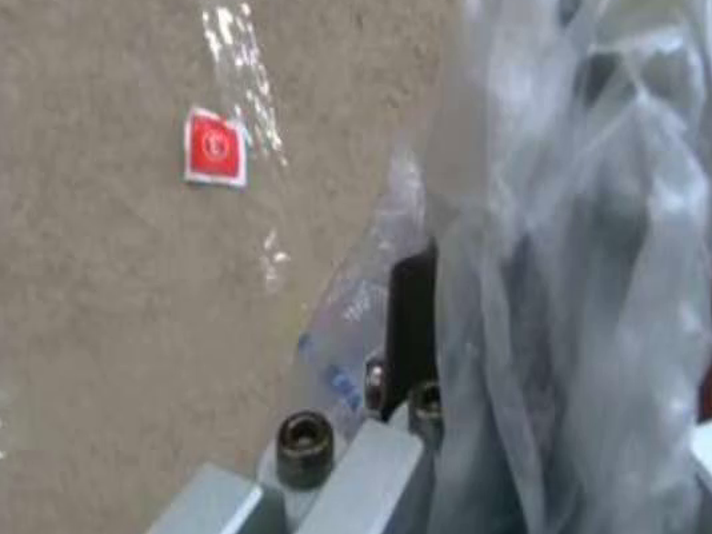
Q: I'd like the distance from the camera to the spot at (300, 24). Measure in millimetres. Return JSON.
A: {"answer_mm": 606}
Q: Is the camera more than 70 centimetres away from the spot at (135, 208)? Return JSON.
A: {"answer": false}
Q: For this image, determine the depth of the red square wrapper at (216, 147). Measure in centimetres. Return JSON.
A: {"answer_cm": 53.9}
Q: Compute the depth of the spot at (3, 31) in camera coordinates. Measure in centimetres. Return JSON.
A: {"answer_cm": 54.1}
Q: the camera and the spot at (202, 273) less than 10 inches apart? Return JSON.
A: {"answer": false}
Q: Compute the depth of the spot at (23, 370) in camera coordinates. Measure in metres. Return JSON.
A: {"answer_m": 0.462}
